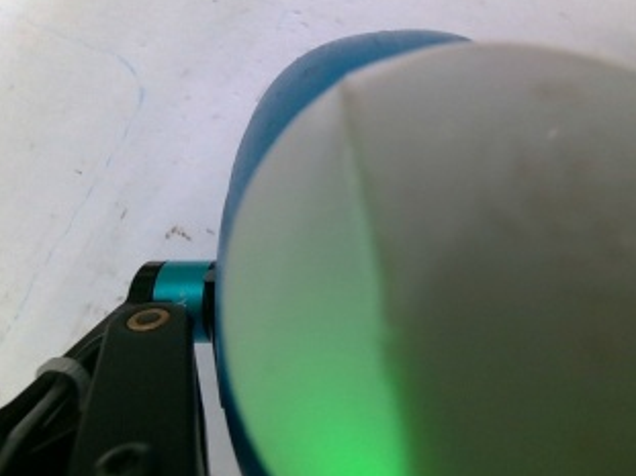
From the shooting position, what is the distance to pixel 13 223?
0.266 meters

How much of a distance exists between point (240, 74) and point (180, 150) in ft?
0.195

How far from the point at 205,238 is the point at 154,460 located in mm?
206

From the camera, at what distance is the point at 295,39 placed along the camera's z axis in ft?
0.912

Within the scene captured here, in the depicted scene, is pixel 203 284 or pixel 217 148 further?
pixel 217 148

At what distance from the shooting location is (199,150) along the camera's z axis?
266 millimetres

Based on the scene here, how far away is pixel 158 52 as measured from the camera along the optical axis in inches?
11.20

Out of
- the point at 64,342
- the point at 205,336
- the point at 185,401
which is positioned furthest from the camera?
the point at 64,342

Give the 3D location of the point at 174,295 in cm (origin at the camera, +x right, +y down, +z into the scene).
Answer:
(-3.1, 1.2, 9.8)

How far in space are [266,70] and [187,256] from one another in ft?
0.402

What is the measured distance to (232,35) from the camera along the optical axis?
28.3cm

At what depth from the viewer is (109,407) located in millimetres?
62

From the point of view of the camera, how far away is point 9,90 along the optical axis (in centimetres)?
28.7

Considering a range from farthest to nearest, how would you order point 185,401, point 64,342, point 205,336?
1. point 64,342
2. point 205,336
3. point 185,401

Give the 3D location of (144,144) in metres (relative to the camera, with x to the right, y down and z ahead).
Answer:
(-0.102, -0.056, 0.270)

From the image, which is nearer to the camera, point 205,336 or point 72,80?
point 205,336

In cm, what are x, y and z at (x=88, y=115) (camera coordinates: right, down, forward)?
(-13.8, -7.4, 27.8)

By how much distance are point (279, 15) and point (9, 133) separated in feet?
0.587

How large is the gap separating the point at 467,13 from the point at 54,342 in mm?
308

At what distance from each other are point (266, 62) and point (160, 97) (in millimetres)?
68

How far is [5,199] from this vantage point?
0.270m

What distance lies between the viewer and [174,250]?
0.253m
